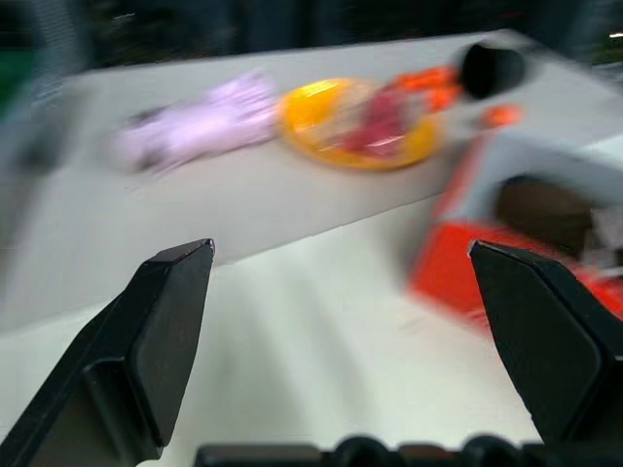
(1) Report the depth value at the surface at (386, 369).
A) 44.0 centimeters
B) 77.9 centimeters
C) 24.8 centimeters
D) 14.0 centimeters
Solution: C) 24.8 centimeters
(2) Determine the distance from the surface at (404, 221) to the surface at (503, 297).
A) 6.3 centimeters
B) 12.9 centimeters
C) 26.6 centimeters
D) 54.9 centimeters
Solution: C) 26.6 centimeters
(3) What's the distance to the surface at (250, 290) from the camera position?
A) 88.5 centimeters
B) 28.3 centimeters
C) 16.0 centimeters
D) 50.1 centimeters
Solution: B) 28.3 centimeters
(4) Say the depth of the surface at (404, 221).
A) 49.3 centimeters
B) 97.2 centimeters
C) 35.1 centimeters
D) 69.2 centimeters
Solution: C) 35.1 centimeters
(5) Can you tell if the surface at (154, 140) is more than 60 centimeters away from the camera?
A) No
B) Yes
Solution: A) No
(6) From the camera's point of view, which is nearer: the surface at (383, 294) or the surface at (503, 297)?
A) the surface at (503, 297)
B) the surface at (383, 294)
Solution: A) the surface at (503, 297)
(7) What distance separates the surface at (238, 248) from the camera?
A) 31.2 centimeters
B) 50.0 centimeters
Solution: A) 31.2 centimeters
